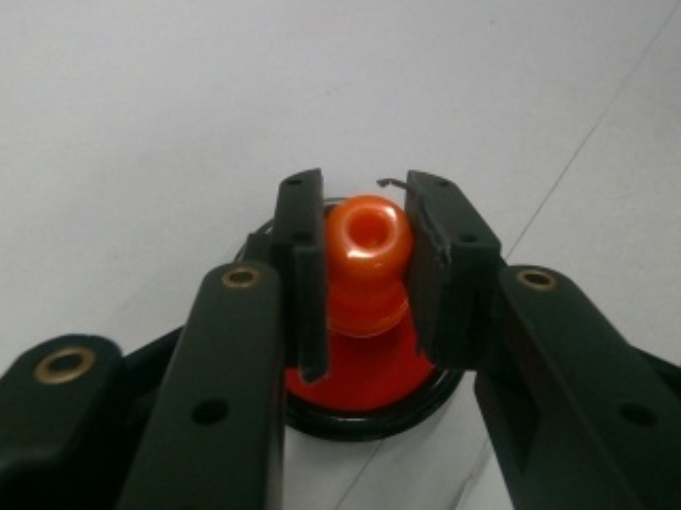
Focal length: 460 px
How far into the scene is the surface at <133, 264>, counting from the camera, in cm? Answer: 13.6 cm, roughly.
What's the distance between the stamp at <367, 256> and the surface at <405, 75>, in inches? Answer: Straight line: 4.3 in.
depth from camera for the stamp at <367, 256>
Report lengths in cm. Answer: That's 10.0 cm.
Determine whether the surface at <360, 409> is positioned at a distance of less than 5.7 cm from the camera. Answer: nope
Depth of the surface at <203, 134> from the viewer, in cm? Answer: Estimated at 16.0 cm.
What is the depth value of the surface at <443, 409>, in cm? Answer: Estimated at 12.5 cm.
